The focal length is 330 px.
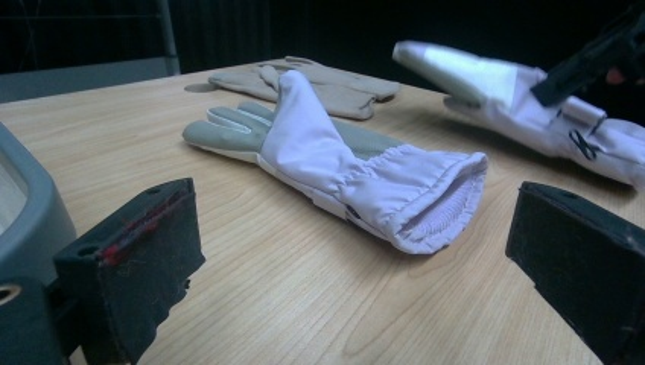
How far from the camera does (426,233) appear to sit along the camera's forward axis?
0.616 ft

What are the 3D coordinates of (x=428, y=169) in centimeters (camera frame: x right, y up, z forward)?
(6.3, 0.8, 19.8)

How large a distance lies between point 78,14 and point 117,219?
147.4 centimetres

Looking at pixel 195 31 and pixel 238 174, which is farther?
pixel 195 31

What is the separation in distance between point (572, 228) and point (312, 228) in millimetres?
151

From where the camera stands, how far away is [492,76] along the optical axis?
0.309 metres

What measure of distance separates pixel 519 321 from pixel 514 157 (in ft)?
0.678

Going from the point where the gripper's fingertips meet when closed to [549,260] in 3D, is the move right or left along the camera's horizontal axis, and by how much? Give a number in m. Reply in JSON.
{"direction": "right", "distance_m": 0.046}

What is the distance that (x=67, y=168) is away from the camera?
0.849 ft

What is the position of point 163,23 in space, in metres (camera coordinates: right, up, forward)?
(-0.654, 0.655, 1.347)

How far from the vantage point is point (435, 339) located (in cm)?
14.6

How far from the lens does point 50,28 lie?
3.624 ft

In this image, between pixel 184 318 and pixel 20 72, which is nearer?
pixel 184 318

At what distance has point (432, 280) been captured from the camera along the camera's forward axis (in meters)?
0.176

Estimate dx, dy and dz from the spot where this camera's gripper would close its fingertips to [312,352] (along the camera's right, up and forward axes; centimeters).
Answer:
(-1.4, -6.4, 2.5)

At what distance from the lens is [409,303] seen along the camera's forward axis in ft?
0.533

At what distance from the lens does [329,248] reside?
194 mm

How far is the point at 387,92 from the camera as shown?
44.8 cm

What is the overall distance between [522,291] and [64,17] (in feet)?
4.933

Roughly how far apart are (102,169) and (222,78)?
0.812ft

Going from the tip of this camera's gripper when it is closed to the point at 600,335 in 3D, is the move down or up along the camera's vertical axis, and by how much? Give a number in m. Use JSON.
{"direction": "down", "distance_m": 0.024}

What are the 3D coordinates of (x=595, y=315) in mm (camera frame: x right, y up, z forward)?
(57, -28, 69)

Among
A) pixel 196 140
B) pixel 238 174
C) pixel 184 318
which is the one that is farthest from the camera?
pixel 196 140

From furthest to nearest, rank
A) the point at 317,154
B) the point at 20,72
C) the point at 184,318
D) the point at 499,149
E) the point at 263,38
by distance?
1. the point at 263,38
2. the point at 20,72
3. the point at 499,149
4. the point at 317,154
5. the point at 184,318

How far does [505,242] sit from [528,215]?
13.7 cm

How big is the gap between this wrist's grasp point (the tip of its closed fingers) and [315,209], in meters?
0.116
